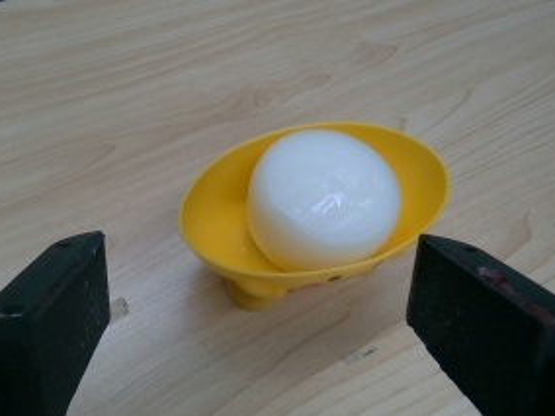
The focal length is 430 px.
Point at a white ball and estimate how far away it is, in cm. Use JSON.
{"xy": [325, 194], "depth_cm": 17.4}
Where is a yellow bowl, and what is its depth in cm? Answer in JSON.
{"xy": [212, 211], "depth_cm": 20.0}
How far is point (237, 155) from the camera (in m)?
0.198
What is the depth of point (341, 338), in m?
0.212
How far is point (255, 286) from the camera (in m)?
0.176
